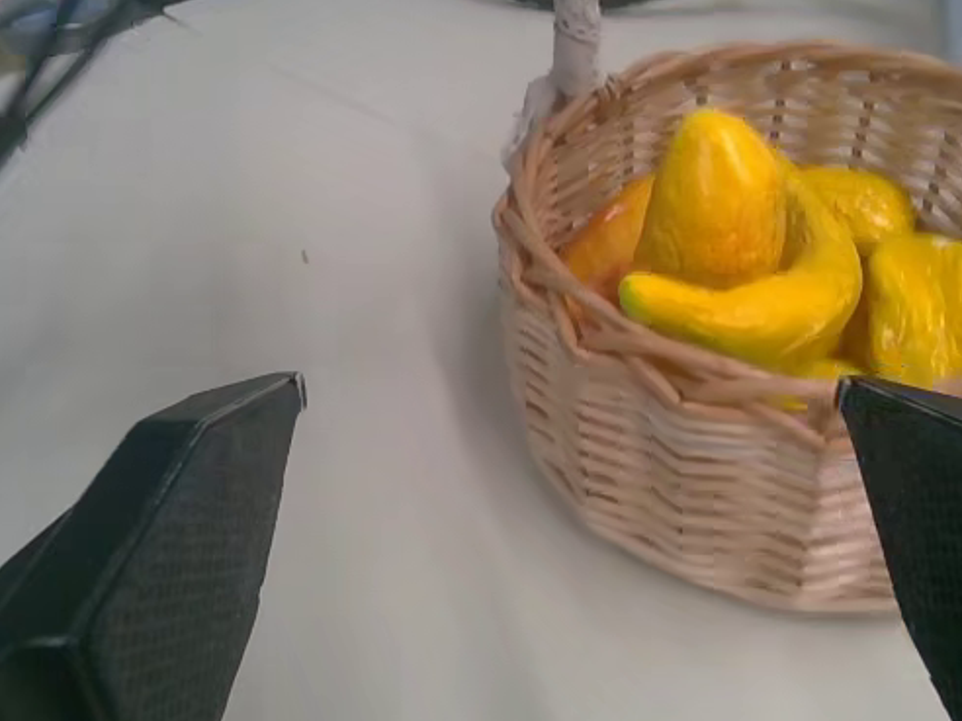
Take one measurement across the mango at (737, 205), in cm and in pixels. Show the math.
Real span ≈ 4.2 cm
Edges: (655, 184), (784, 218)
Span in pixels = sqrt((784 - 655)^2 + (218 - 184)^2) = 133 px
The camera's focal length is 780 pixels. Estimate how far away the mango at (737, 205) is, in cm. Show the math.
Distance from the camera = focal length * real span / span in pixels = 780 * 4.2 / 133 = 24.6 cm
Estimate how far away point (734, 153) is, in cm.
23.6
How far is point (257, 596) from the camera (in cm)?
8.7
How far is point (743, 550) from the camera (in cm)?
22.9
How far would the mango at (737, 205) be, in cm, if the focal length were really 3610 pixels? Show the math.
Distance from the camera = focal length * real span / span in pixels = 3610 * 4.2 / 133 = 114.0 cm
